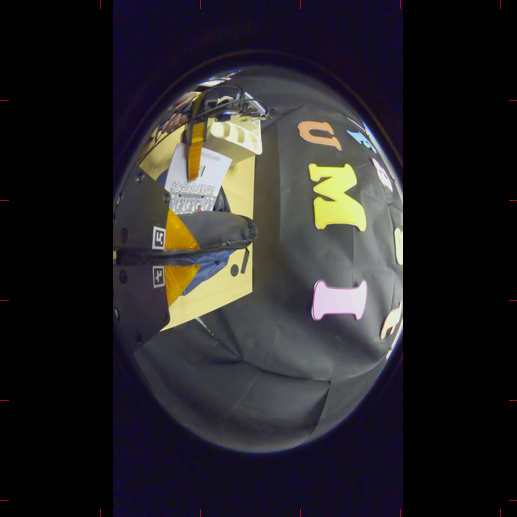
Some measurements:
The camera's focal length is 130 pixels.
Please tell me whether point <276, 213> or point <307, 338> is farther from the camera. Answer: The farther one is point <276, 213>.
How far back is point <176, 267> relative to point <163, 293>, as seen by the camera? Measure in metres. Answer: 0.025 m, approximately.
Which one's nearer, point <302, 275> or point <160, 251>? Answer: point <160, 251>
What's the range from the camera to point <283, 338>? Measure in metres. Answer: 0.513 m from the camera.
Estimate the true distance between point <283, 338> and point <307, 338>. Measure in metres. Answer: Estimated: 0.129 m.
